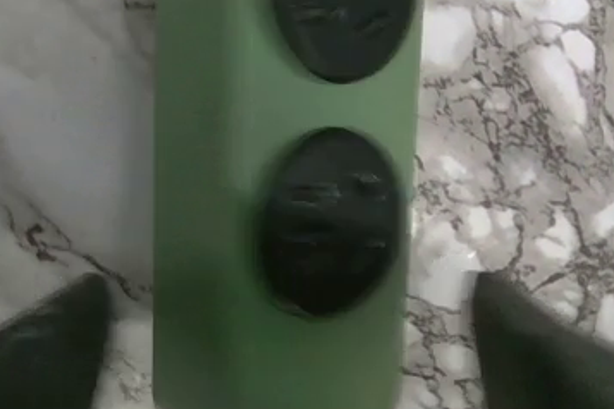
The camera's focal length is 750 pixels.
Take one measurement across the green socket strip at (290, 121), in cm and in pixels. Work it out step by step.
Real span ≈ 5.1 cm
Edge pixels: (157, 120), (415, 122)
Apparent span = √((415 - 157)² + (122 - 120)²) = 258 px
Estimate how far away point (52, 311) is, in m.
0.117
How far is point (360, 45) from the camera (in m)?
0.135
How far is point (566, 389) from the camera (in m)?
0.095
